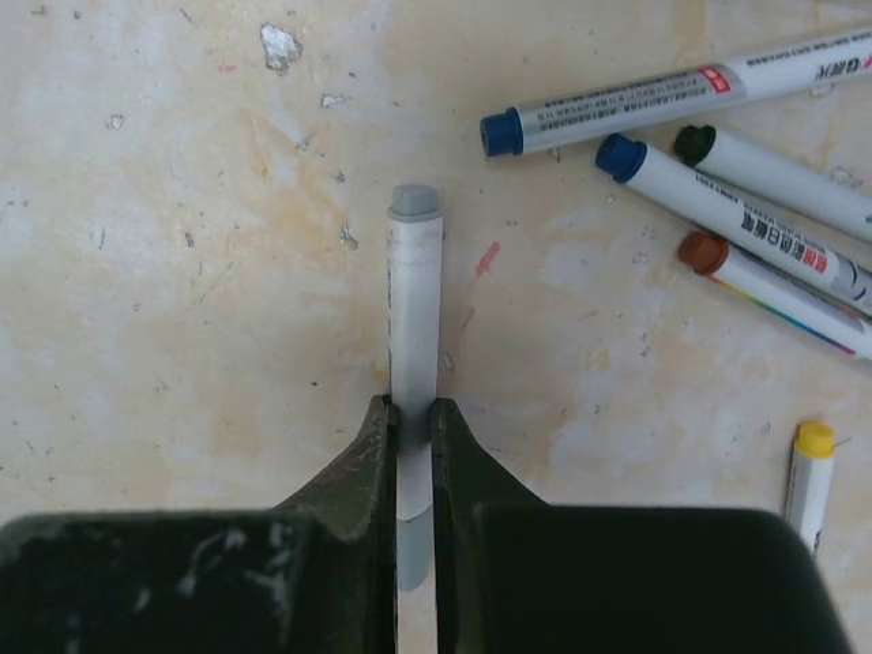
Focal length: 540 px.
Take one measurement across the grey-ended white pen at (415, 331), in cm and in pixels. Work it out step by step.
Physical size ≈ 8.6 cm
Endpoints: (415, 185), (415, 587)
Size in the image = 587 - 185 = 402 px
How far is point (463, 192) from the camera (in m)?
0.130
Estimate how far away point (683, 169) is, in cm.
12.5
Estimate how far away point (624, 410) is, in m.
0.162
